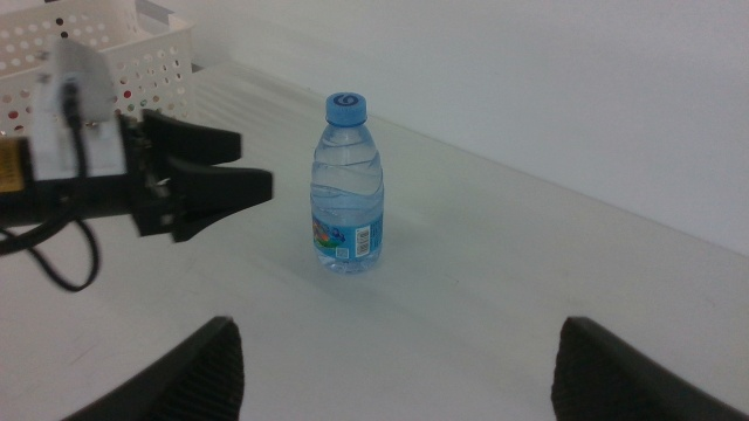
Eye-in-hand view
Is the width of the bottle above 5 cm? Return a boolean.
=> True
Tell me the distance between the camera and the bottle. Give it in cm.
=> 43.1
